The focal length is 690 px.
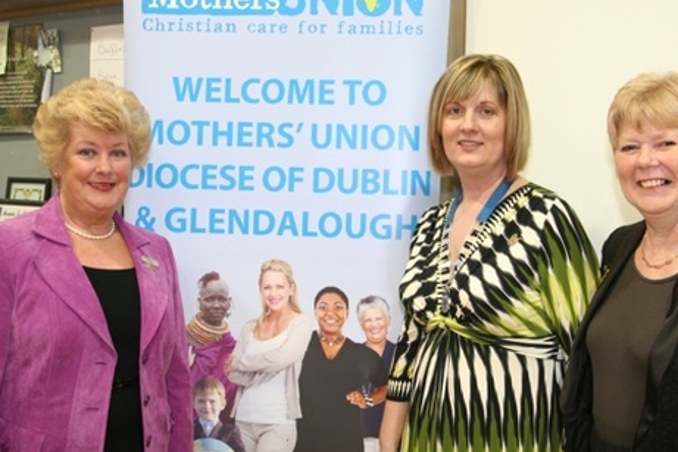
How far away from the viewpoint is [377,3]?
1.81m

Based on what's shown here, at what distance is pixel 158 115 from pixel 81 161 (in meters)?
0.53

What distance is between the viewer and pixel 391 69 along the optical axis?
1.82 m

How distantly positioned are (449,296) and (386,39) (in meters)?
0.74

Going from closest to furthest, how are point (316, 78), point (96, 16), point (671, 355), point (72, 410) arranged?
point (671, 355), point (72, 410), point (316, 78), point (96, 16)

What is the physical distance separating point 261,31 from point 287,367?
90 centimetres

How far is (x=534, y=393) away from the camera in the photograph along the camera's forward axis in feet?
4.59

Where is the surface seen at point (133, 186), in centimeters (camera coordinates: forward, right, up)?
(197, -57, 11)

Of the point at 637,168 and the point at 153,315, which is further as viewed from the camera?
the point at 153,315

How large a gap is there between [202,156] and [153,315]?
0.57 metres

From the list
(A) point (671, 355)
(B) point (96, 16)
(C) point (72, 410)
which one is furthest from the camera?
(B) point (96, 16)

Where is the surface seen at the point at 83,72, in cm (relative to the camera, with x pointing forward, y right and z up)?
(276, -100, 60)

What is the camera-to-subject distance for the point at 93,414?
1.41 meters

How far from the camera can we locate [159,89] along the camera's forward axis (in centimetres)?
194

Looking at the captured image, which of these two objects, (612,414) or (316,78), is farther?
(316,78)

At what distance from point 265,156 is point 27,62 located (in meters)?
1.50

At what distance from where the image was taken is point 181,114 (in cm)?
193

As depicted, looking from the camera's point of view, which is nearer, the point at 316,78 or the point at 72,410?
the point at 72,410

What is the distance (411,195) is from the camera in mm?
1824

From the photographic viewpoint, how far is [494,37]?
6.00 ft

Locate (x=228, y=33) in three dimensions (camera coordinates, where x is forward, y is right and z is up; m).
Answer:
(1.89, -0.30, 0.52)

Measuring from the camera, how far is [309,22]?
1839 millimetres

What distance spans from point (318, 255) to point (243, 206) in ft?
0.80
